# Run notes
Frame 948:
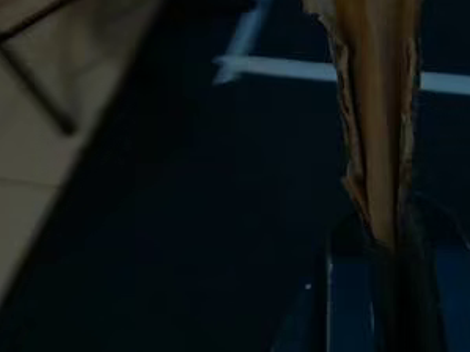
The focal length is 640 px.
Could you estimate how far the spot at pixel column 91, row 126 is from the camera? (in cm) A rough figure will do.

109

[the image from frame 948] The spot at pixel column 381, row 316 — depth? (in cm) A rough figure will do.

8

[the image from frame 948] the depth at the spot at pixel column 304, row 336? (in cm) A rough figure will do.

8

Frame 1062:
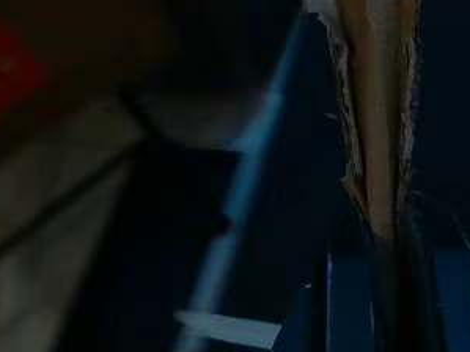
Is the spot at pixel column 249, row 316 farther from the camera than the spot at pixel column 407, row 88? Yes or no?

Yes

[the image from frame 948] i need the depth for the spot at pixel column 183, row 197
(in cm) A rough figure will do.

96

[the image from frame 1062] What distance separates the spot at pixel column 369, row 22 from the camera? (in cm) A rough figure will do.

9

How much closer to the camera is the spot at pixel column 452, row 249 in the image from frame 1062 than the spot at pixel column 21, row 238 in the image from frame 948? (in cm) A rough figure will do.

92

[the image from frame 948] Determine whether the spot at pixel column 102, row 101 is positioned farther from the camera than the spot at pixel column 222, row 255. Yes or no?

Yes

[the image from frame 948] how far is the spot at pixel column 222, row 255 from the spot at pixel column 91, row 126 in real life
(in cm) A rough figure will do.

35

